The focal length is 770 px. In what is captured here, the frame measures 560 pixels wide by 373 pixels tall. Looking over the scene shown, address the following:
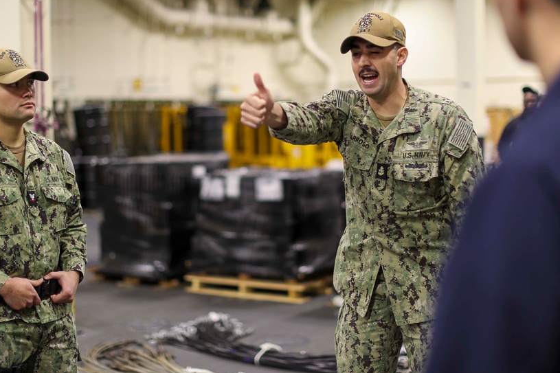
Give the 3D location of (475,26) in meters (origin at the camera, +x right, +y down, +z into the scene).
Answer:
(2.90, -2.38, 11.61)

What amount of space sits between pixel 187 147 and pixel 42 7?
10948 millimetres

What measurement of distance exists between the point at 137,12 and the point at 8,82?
51.2 ft

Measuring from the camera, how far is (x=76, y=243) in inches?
140

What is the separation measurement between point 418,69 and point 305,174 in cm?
1318

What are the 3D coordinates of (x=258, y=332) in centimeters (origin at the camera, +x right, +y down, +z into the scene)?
(-20, 138, 731)

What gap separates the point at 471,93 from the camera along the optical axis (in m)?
11.7

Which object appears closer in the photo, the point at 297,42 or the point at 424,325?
the point at 424,325

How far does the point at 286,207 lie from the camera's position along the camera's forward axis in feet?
28.3

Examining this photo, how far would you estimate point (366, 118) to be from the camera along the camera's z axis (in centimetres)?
359

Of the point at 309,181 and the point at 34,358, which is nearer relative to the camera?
the point at 34,358

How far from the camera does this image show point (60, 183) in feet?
11.5

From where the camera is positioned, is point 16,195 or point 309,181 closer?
point 16,195

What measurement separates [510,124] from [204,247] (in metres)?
4.49

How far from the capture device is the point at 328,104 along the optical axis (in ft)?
11.9

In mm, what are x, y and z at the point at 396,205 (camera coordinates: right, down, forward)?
(519, 86, 3449)

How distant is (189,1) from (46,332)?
1734cm

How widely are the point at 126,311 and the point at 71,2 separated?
10.5 metres

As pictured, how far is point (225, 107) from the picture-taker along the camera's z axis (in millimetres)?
18912

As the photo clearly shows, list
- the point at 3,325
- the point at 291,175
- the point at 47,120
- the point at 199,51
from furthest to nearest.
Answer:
the point at 199,51 > the point at 291,175 > the point at 47,120 > the point at 3,325

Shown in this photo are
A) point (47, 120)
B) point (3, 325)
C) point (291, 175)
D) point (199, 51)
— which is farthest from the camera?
point (199, 51)

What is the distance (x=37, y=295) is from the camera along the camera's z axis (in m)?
3.22

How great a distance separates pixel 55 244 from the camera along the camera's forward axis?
3462mm
